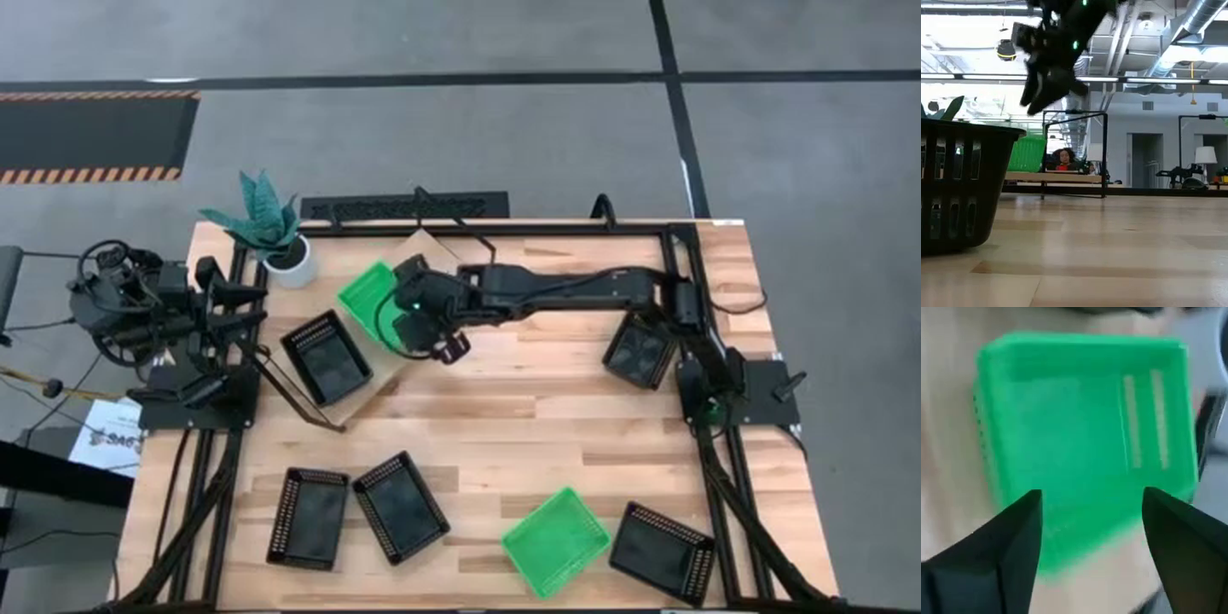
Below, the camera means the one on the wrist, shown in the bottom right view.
How far does the arm still need to advance before the fingertips are even with the green basket @ (1085, 422)? 0.14 m.
